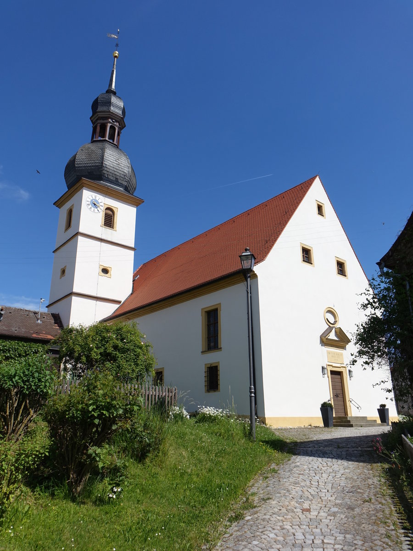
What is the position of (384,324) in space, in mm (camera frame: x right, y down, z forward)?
(3908, 1081, 9727)

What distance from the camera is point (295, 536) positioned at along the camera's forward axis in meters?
5.17

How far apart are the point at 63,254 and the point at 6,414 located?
21823 mm

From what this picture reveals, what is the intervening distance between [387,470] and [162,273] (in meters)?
18.7

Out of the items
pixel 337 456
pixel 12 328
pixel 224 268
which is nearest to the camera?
pixel 337 456

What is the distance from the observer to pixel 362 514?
5762 mm

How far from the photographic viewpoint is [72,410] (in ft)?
20.6

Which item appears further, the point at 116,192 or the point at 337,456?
the point at 116,192

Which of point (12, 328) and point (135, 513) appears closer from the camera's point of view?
point (135, 513)

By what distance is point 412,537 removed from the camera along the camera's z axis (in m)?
5.05

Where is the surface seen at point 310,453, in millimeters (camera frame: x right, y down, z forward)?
(2269, 3893, 9688)

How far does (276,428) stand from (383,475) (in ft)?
24.5

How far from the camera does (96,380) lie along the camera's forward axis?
691 centimetres

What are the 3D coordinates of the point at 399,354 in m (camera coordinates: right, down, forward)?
(4.16, 1.70, 9.56)

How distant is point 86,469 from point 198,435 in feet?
13.6

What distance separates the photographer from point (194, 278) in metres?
20.1

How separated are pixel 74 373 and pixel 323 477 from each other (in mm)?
9429

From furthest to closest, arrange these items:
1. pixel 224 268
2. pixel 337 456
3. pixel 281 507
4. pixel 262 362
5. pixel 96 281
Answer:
pixel 96 281 → pixel 224 268 → pixel 262 362 → pixel 337 456 → pixel 281 507

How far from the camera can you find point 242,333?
1631 cm

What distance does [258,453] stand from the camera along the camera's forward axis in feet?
30.8

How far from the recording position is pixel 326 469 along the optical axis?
814cm

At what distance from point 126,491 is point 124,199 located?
923 inches
